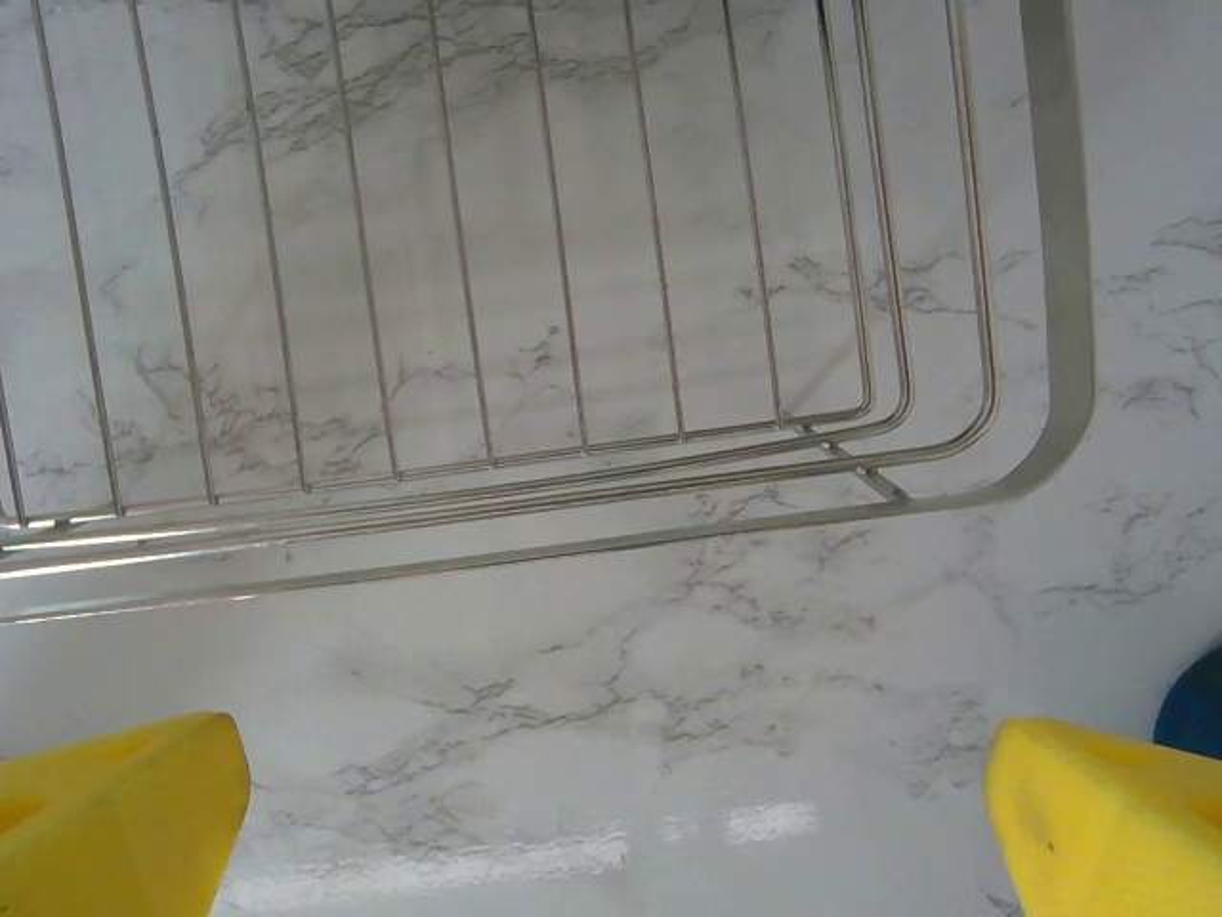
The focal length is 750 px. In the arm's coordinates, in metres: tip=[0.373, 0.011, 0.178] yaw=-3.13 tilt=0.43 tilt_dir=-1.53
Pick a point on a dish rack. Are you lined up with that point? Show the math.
Dish rack: pixel (180, 526)
Spot straight below the gripper: (623, 568)
Gap right in the image ≈ -0.156 m
Gap up in the image ≈ 0.014 m
Image right, in the arm's axes = (cos(yaw), sin(yaw)) = (cos(-3.13), sin(-3.13)) = (-1.000, -0.012)
Image up, in the arm's axes = (-sin(yaw), cos(yaw)) = (0.012, -1.000)
Move = gap right × image right + gap up × image up = -0.156 × (-1.000, -0.012) + 0.014 × (0.012, -1.000) = (0.156, -0.012) m
Target = tip + move = (0.373, 0.011) + (0.156, -0.012) = (0.529, -0.001) m
Distance to move = √(0.156² + (-0.012)²) = 0.156 m
Lined up (within 0.02 m)? 0.156 ≥ 0.02, so no
